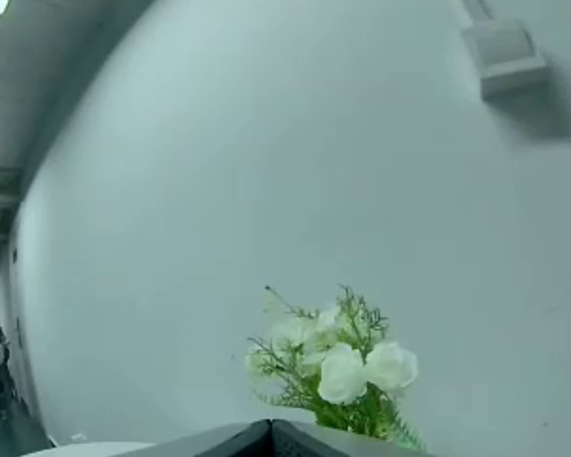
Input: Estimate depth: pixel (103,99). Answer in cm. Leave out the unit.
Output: 103.1
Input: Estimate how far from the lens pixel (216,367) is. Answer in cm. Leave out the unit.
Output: 52.6
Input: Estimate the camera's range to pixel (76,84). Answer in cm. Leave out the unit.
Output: 133.2
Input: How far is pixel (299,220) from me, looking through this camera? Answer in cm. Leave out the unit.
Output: 46.1
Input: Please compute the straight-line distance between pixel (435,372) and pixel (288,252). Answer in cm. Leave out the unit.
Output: 28.4
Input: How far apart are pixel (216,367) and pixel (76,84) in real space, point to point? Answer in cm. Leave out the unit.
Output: 170.3
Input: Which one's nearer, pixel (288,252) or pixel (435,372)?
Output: pixel (435,372)
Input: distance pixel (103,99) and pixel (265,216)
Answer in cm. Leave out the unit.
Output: 102.3
